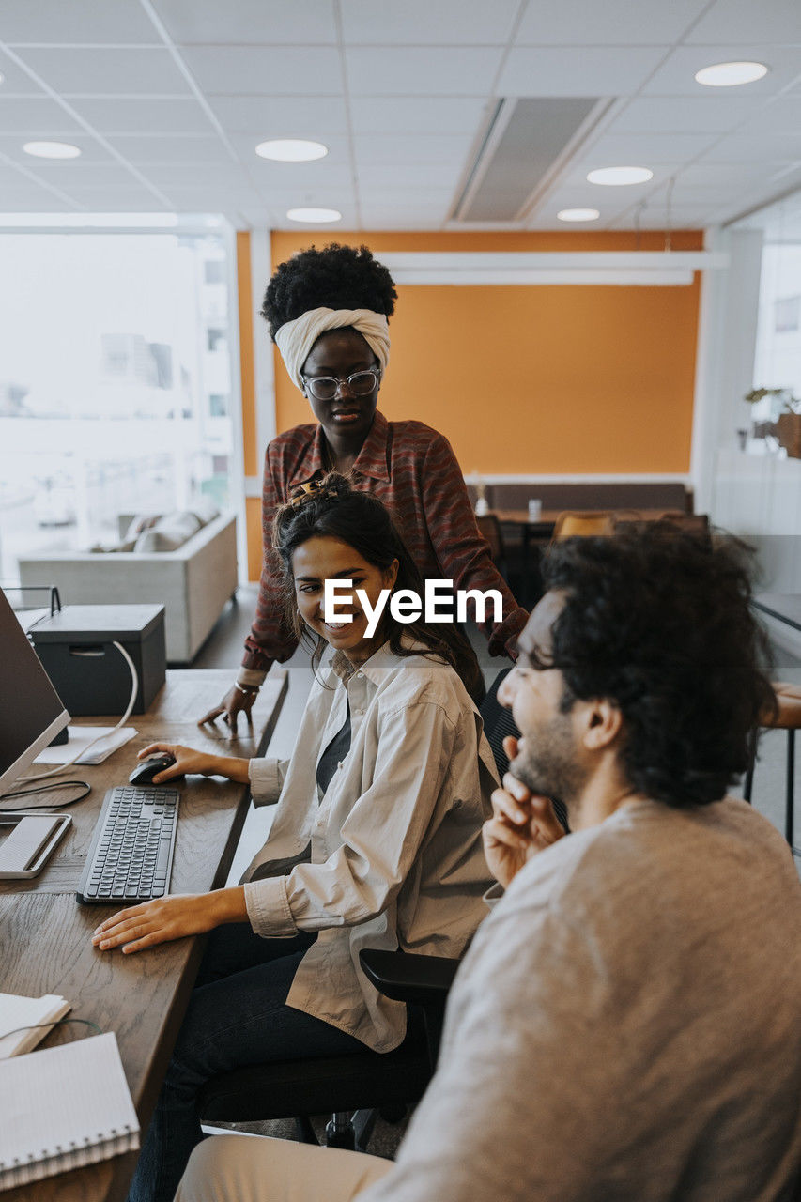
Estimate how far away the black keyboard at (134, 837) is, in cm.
143.5
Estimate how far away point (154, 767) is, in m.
1.715
